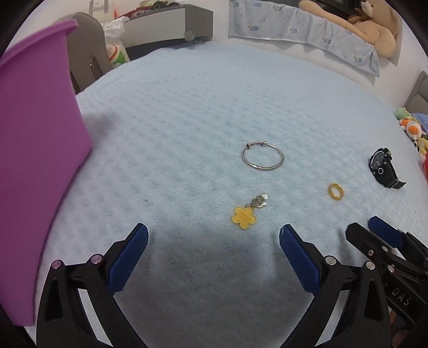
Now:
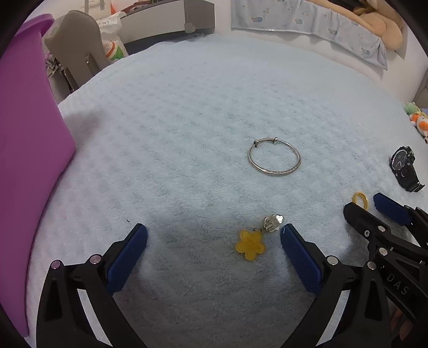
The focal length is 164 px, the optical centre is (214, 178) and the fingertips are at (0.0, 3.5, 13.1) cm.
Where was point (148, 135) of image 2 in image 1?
[161, 137]
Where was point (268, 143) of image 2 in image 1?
[258, 146]
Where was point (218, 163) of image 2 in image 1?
[219, 160]
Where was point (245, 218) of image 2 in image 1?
[239, 198]
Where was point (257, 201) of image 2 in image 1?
[249, 186]
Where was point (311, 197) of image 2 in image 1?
[292, 186]
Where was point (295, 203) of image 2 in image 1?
[279, 189]
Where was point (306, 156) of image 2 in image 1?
[289, 156]
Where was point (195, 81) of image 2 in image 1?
[198, 91]
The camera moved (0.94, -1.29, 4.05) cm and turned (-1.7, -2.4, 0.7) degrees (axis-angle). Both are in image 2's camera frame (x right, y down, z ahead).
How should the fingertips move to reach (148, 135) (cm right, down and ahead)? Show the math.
Match in image 1: (161, 137)
Lens distortion: small
Without the rotation = (161, 137) rotated by (1.7, 2.4, -0.7) degrees = (168, 133)
Disparity in x = 168 - 148 = 20 px
Pixels from centre = 168 - 214 = -46 px
Depth = (focal length · move right - pixels from centre · move ahead) / disparity = (164 · 0.94 - (-46) · 4.05) / 20 = (154.16 - (-186.3)) / 20 = 340.46 / 20 = 17.0 cm
Right of the camera ≈ -7.4 cm
Down from the camera ≈ -4.9 cm
Offset = (right, down, depth) - fingertips = (-7.4, -4.9, 17.0) - (0.0, 3.5, 13.1) = (-7.4, -8.4, 3.9) cm
Would closing now pinch that exact spot? no
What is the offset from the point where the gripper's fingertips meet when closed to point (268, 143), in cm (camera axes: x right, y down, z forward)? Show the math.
Match in image 1: (258, 146)
Lens distortion: small
Without the rotation = (258, 146) rotated by (1.7, 2.4, -0.7) degrees = (265, 140)
Disparity in x = 265 - 268 = -3 px, too small to triangulate
Depth ≈ 15.3 cm
Right of the camera ≈ 5.3 cm
Down from the camera ≈ -3.5 cm
Offset = (right, down, depth) - fingertips = (5.3, -3.5, 15.3) - (0.0, 3.5, 13.1) = (5.3, -7.0, 2.2) cm
Would closing now pinch that exact spot? no
